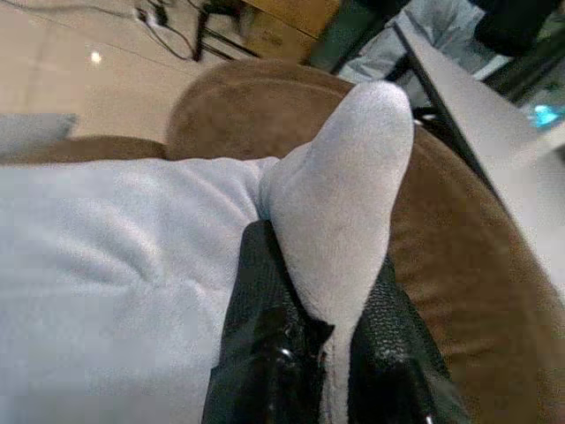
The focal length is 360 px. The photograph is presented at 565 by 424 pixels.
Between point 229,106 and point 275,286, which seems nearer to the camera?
point 275,286

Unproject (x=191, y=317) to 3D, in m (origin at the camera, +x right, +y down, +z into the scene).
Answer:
(-0.023, 0.027, 0.089)

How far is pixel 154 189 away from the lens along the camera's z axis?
0.350 ft

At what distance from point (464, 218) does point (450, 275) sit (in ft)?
0.306

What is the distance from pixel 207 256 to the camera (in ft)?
0.317

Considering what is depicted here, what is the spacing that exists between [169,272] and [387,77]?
935 mm

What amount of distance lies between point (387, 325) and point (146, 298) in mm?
59

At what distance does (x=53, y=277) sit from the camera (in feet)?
0.284

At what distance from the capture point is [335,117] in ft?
0.210

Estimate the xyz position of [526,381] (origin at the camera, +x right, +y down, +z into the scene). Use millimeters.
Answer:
(271, 190, 391)

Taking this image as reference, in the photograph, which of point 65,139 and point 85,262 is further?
point 65,139

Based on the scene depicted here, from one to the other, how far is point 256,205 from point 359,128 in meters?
0.034

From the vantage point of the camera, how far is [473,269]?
471 millimetres

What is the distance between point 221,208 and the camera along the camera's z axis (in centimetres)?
10.1

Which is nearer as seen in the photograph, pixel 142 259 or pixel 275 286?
pixel 275 286

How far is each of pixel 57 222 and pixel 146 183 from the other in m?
0.026

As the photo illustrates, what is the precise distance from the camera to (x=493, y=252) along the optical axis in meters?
0.485

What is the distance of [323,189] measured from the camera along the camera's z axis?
60 millimetres

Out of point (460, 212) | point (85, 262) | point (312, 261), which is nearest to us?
point (312, 261)

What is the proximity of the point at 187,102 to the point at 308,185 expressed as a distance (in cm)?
55.3

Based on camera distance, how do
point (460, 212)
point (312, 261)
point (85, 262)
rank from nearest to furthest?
1. point (312, 261)
2. point (85, 262)
3. point (460, 212)

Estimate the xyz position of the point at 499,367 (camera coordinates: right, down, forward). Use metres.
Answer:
(0.247, 0.180, 0.400)

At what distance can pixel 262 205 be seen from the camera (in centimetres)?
7.8
